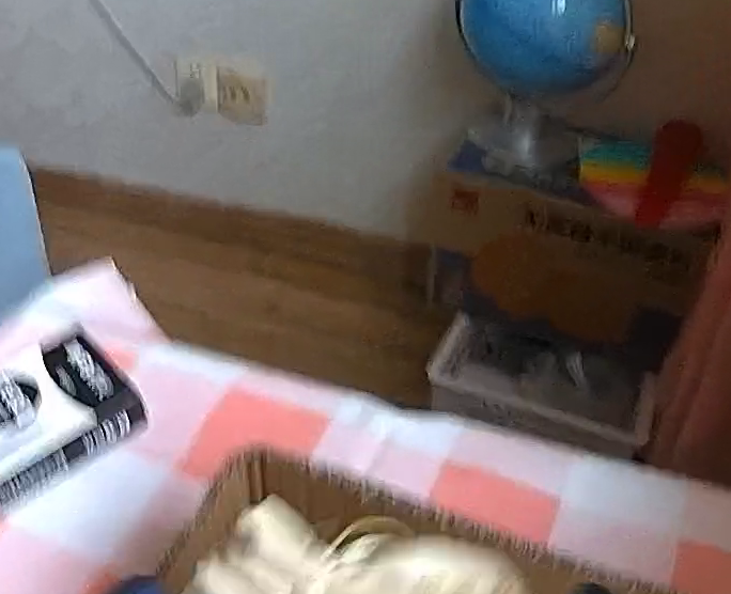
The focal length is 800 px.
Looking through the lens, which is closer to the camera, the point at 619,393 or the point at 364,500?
the point at 364,500

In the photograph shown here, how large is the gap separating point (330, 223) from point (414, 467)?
1.024 meters

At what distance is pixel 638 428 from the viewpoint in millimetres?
937

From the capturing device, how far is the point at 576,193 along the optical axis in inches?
35.86

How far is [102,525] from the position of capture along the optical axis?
326mm

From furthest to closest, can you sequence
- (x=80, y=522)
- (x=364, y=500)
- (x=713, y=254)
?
1. (x=713, y=254)
2. (x=80, y=522)
3. (x=364, y=500)

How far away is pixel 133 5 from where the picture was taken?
48.65 inches

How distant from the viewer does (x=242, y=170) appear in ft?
4.468

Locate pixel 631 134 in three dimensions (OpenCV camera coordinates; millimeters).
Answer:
(367, -235, 1058)

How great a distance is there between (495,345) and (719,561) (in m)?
0.745

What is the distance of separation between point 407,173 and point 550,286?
36.3 centimetres

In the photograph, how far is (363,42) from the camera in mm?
1142

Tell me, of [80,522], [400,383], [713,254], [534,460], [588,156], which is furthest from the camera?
[400,383]

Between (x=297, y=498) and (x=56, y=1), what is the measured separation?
1.286 meters

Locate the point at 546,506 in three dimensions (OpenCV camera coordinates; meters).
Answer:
(0.080, 0.092, 0.338)

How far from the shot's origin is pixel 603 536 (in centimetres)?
32.4

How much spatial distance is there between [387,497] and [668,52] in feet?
3.023

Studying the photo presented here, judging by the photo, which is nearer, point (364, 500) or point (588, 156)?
point (364, 500)

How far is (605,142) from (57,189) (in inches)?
42.17

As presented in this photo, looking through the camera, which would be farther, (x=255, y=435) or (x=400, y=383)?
(x=400, y=383)

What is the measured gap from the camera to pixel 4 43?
1364 mm

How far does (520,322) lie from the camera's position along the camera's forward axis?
1.021 m

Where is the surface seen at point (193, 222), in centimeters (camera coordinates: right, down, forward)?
(-31.5, -14.1, 144.7)
